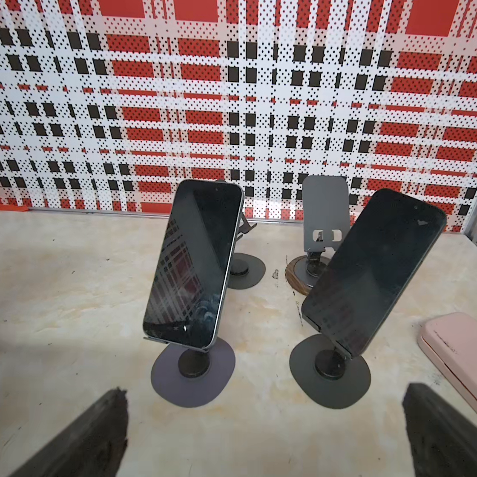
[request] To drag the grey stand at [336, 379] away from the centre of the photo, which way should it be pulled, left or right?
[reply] right
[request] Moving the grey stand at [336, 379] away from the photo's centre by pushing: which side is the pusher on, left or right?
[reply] left
